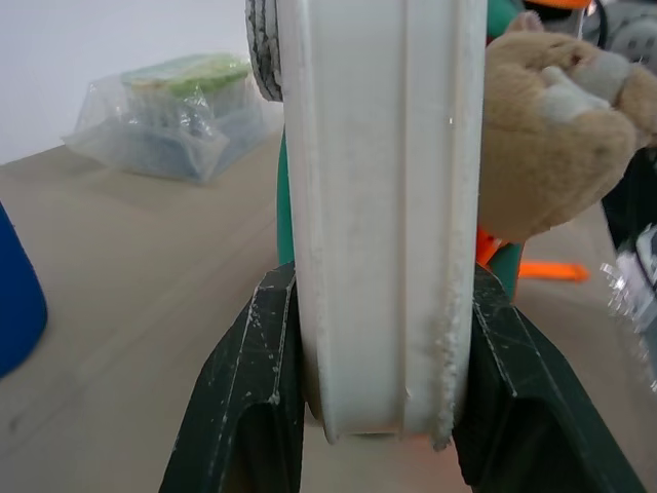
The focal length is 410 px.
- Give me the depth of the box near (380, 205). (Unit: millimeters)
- Maybe 60 mm.
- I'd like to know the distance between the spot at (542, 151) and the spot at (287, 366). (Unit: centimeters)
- I get 12.2 cm.
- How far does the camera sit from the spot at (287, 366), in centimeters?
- Its depth is about 6.1 cm.
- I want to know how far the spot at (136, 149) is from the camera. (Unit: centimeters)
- Its depth is about 53.5 cm.
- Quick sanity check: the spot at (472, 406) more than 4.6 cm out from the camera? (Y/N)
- Y
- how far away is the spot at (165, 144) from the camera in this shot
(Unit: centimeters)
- Looks like 52.0 cm.
